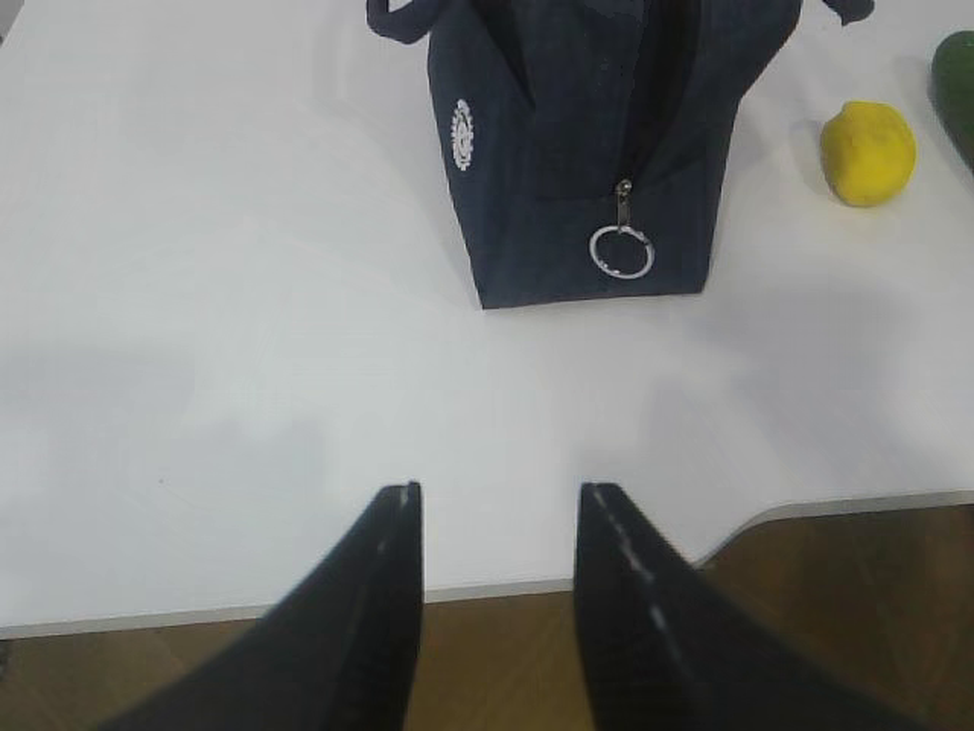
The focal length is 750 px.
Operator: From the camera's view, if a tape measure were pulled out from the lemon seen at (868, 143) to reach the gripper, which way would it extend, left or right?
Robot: Left.
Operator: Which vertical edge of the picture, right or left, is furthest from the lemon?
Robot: Left.
